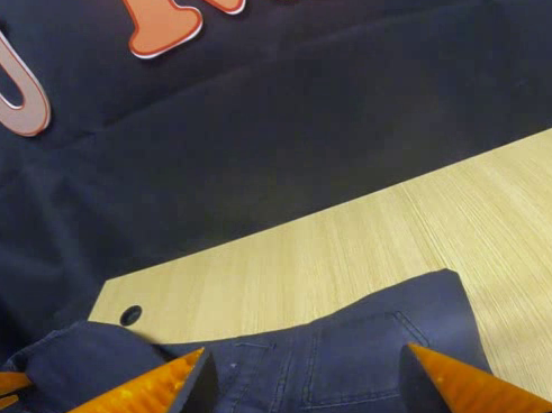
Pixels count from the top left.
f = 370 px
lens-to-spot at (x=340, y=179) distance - 59.0 centimetres
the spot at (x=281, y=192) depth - 61.5 centimetres
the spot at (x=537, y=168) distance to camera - 45.4 centimetres
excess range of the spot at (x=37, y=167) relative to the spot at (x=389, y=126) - 10.6 centimetres
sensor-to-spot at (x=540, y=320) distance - 28.5 centimetres
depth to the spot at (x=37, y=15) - 40.1 centimetres
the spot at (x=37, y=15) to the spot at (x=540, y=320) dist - 82.8 centimetres
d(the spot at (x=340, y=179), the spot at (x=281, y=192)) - 10.3 centimetres
